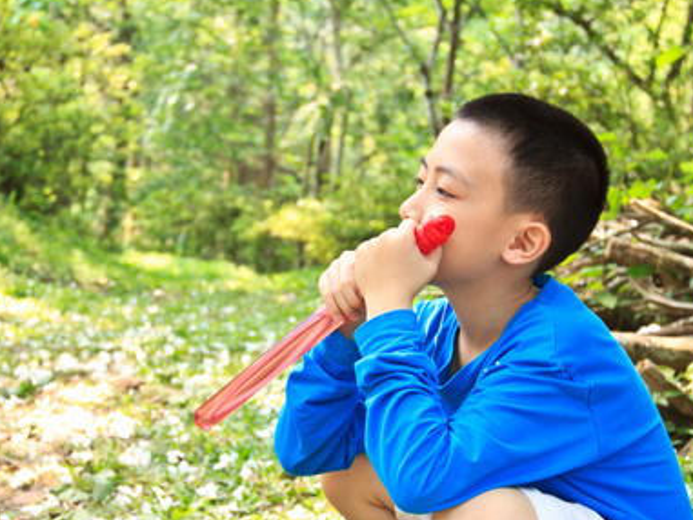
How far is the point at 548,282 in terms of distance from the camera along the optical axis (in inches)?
83.7

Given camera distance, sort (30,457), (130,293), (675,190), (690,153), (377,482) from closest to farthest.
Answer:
(377,482)
(30,457)
(675,190)
(690,153)
(130,293)

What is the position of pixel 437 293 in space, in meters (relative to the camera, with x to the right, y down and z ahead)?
(0.49, 0.19, 5.40)

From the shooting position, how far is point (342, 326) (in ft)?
7.18

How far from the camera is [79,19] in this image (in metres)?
15.5

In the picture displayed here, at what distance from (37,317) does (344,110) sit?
10.1 meters

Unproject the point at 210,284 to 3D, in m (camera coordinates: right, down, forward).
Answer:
(-1.65, 0.30, 11.69)

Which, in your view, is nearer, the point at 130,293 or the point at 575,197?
the point at 575,197

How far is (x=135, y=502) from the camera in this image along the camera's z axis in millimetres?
3360

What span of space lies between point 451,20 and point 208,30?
166 inches

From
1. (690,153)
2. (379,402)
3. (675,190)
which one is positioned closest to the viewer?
(379,402)

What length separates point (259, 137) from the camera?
18.0m

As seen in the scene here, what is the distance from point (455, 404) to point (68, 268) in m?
8.08

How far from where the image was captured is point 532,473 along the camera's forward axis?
5.99 feet

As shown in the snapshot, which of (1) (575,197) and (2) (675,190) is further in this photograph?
(2) (675,190)

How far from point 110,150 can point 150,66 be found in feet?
12.7

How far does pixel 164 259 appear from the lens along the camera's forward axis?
44.7ft

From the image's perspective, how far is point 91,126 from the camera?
1125 centimetres

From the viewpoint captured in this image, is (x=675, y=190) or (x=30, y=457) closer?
(x=30, y=457)

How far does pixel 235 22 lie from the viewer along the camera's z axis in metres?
16.5

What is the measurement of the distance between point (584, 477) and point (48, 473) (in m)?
2.40

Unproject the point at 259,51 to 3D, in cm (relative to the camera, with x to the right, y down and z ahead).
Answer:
(-149, -354, 1650)

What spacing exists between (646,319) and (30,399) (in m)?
2.96
